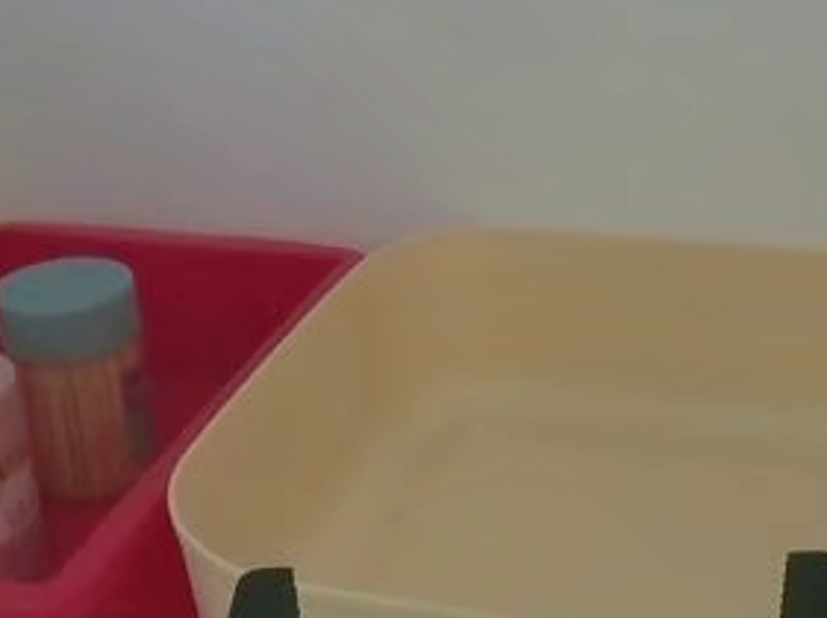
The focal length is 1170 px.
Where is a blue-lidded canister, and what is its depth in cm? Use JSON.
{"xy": [69, 328], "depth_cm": 40.3}
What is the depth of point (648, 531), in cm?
42.5
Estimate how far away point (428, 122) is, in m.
0.482
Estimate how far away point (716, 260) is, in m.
0.470
